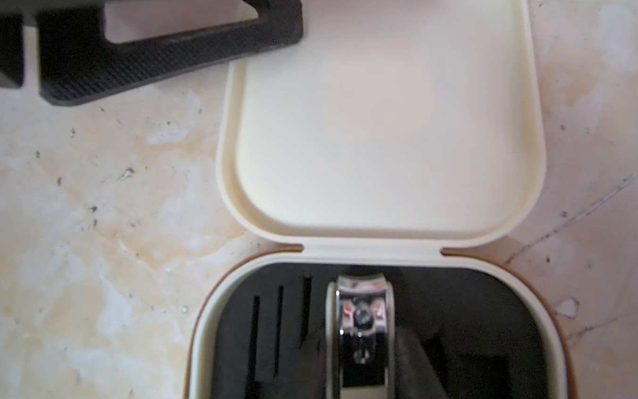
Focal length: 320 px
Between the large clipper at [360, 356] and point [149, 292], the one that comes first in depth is the large clipper at [360, 356].
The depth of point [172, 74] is 10 cm.
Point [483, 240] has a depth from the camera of 10 cm.
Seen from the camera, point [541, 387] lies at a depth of 9 cm.
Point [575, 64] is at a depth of 10 cm.
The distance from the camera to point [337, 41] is 12 cm.
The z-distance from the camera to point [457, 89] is 11 cm.
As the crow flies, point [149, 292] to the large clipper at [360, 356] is 8 cm.
